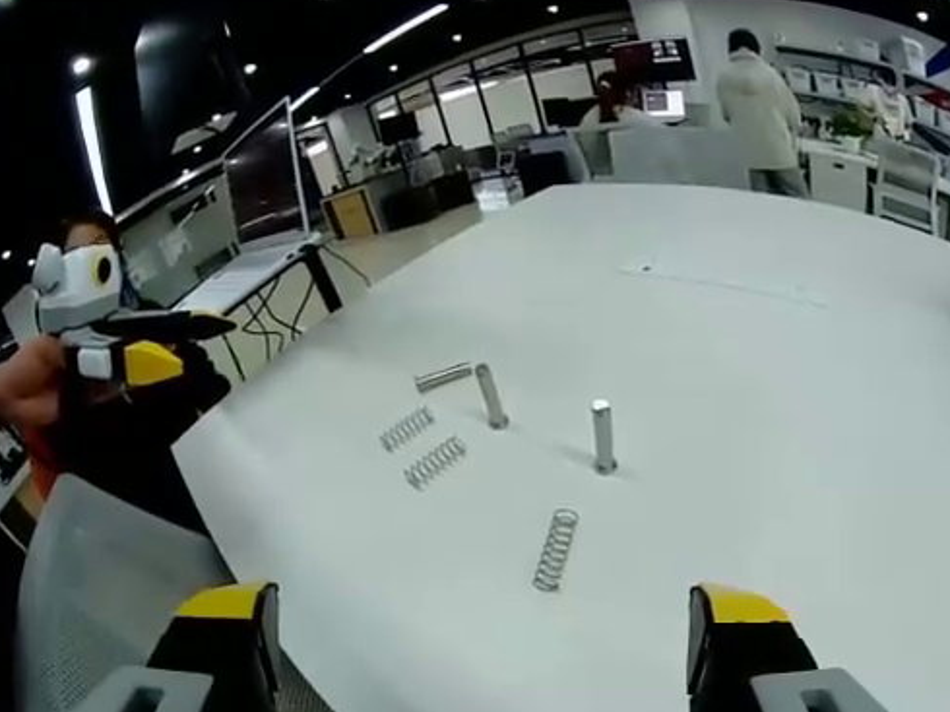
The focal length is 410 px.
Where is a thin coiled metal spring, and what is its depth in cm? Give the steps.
Pixel: (417, 420)
Endpoints: (384, 445), (429, 412)
Size in the image = √((429 - 384)² + (445 - 412)²) = 56 px
Physical size ≈ 5.3 cm
Depth = focal length · physical size / size in the image = 410 · 5.3 / 56 = 38.8 cm
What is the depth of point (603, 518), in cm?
25.2
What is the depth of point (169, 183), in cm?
396.2
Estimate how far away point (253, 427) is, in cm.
47.2
